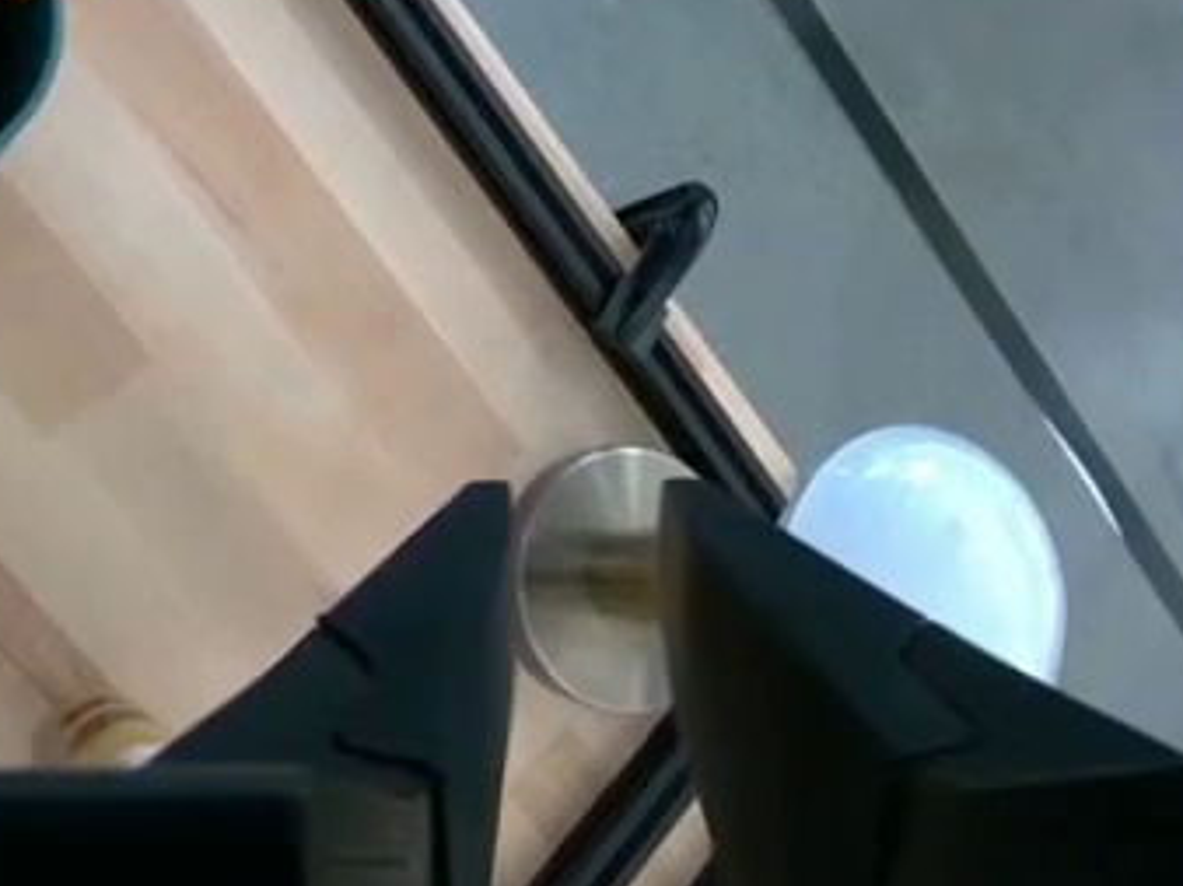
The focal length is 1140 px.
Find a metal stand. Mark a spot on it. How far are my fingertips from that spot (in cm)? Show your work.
Where the fingertips would meet: at (613, 538), depth ≈ 10.9 cm
Metal stand: at (596, 618), depth ≈ 41.7 cm
Forward = object depth − fingertip depth = 41.7 − 10.9 = 30.8 cm
Right of the fingertips ≈ 2.4 cm
Down from the fingertips ≈ 8.1 cm
Distance = √(forward² + right² + down²) = √(30.8² + 2.4² + 8.1²) = 31.9 cm
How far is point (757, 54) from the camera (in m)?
1.67
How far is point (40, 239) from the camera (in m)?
0.36
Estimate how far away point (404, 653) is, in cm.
7.1
